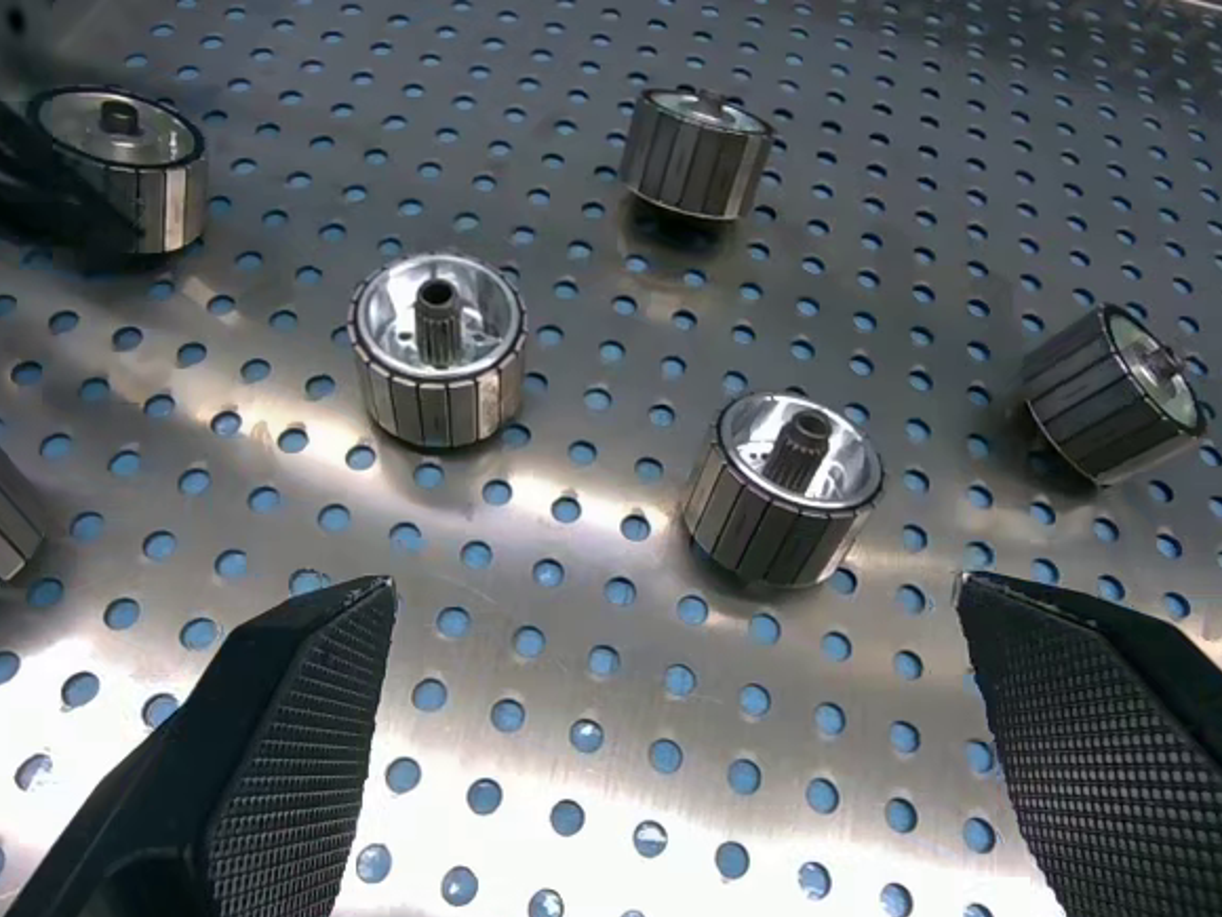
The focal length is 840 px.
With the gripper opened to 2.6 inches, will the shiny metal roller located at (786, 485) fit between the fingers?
yes

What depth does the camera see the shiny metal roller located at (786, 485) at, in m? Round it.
approximately 0.16 meters

